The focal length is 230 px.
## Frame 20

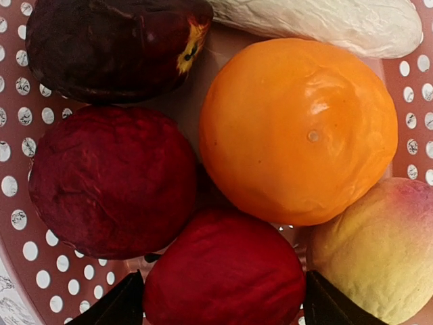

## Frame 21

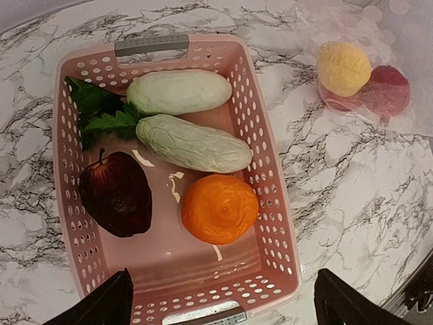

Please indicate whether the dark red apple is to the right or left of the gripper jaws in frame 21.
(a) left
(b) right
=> a
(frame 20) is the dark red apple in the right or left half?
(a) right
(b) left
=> b
